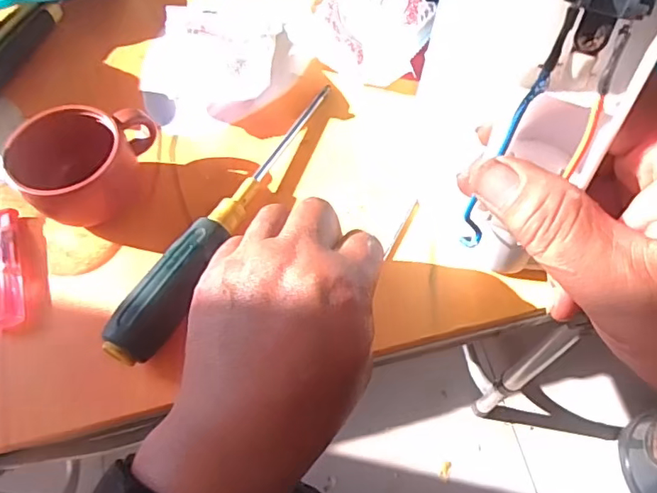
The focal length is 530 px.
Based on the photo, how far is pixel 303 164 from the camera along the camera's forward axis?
0.363 metres

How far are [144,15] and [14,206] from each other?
189 mm

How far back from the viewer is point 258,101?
39.0 cm

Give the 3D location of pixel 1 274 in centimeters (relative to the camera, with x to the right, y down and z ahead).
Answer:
(-18.9, 1.7, 32.5)

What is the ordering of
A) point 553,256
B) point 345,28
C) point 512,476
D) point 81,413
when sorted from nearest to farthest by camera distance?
point 553,256
point 81,413
point 345,28
point 512,476

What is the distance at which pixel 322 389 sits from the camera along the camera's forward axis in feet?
0.735

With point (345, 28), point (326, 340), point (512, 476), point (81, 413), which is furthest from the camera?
point (512, 476)

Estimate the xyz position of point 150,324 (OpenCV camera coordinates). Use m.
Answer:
(-0.093, 0.041, 0.286)

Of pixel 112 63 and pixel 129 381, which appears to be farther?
pixel 112 63

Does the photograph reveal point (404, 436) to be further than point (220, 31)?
Yes

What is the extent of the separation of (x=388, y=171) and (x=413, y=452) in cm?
54.1

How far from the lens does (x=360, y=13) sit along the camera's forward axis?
0.386 m

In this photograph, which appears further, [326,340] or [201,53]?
[201,53]

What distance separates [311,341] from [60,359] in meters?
0.171

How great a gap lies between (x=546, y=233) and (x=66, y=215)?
28.1 centimetres

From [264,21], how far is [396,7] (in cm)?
10.0

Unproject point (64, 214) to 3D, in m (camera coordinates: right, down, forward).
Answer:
(-0.156, -0.019, 0.330)

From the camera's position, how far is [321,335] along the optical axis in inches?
8.76

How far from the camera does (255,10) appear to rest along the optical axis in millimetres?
416

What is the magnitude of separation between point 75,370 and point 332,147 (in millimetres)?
208

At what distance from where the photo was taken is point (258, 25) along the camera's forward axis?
0.407 m

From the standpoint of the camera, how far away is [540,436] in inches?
29.97

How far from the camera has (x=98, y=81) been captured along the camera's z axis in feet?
1.329
